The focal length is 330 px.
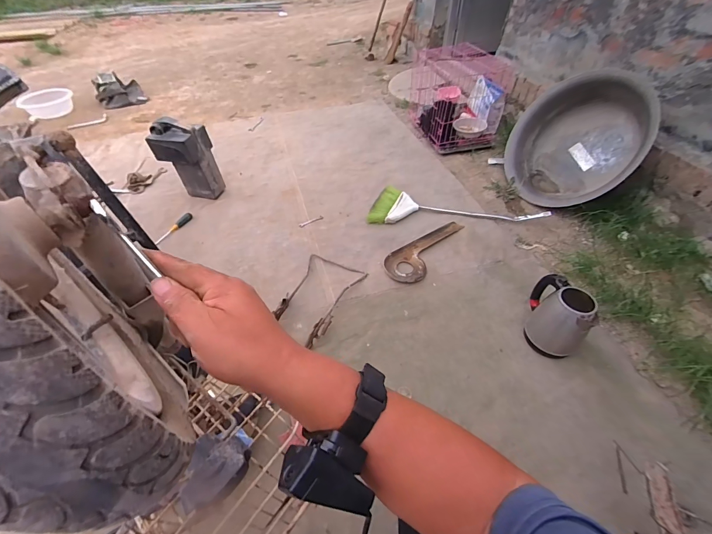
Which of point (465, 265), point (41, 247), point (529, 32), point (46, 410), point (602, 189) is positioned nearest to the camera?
point (46, 410)

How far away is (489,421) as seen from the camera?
0.883 m

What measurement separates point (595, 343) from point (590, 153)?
1046 millimetres

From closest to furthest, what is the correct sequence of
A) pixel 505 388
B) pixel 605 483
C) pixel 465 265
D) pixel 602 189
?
1. pixel 605 483
2. pixel 505 388
3. pixel 465 265
4. pixel 602 189

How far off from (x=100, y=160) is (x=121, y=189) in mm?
386

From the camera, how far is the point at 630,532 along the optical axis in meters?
0.702

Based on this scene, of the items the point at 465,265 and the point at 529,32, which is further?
the point at 529,32

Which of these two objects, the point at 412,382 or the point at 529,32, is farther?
the point at 529,32

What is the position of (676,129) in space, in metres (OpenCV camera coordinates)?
(1.320, -0.564, 1.339)

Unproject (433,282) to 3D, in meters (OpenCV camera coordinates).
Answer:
(0.293, 0.059, 1.229)

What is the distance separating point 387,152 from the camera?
1877 mm

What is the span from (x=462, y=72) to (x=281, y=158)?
132.9cm

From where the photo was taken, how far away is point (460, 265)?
4.255ft

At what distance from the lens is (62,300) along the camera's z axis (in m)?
0.333

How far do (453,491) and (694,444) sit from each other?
3.183 ft

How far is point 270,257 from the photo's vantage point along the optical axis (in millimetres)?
1368

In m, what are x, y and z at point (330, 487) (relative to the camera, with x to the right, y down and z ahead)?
(-0.018, 0.154, 0.226)

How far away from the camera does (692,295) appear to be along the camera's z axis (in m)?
1.000

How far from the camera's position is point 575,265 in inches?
47.66

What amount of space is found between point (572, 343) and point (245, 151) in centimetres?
188.2

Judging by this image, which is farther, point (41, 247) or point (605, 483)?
point (605, 483)

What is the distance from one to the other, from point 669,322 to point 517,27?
1.862 metres

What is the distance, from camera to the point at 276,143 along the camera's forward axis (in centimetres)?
204.4
